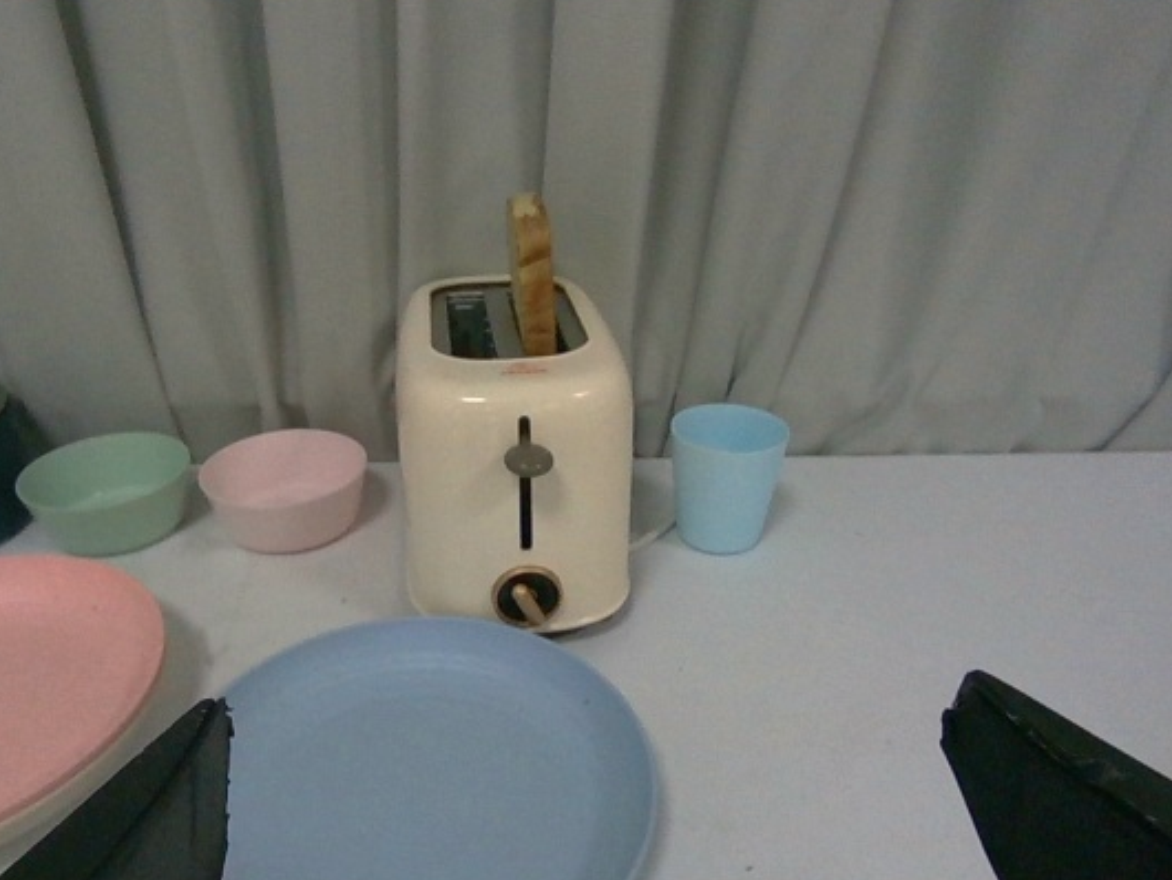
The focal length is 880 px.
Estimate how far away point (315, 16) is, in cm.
52.6
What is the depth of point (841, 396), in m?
0.680
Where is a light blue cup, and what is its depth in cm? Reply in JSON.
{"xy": [717, 432], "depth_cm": 61.2}
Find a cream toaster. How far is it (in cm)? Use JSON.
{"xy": [516, 441], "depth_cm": 44.7}
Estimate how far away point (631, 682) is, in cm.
49.1
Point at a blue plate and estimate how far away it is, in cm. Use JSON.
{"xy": [443, 779], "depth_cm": 42.8}
